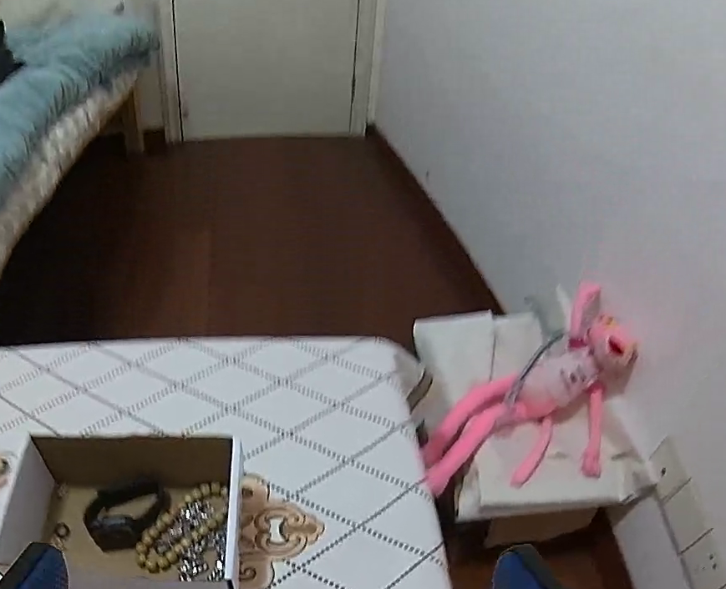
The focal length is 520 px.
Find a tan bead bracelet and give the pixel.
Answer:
(173, 531)

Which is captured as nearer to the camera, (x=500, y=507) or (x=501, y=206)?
(x=500, y=507)

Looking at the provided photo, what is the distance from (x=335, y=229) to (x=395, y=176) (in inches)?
21.40

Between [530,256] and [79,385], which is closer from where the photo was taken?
[79,385]

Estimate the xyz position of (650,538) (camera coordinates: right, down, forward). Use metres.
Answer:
(0.513, 0.377, 0.712)

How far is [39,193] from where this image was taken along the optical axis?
3.018 feet

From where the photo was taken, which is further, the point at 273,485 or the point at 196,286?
the point at 196,286

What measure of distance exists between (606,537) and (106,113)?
1.724 metres

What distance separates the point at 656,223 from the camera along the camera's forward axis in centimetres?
75.2

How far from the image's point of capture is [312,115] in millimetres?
2339

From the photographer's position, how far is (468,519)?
708 millimetres

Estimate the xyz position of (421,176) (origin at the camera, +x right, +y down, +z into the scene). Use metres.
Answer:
(0.220, -0.437, 1.858)

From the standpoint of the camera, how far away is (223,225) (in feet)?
5.352

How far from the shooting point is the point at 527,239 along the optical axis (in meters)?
1.165

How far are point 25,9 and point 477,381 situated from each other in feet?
7.055

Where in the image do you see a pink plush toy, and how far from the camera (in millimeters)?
[543, 394], 849 millimeters

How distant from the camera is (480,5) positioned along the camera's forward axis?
4.072 ft

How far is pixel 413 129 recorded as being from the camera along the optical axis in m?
1.897

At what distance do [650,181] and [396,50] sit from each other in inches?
58.40

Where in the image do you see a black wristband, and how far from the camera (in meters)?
[125,506], 0.372 meters
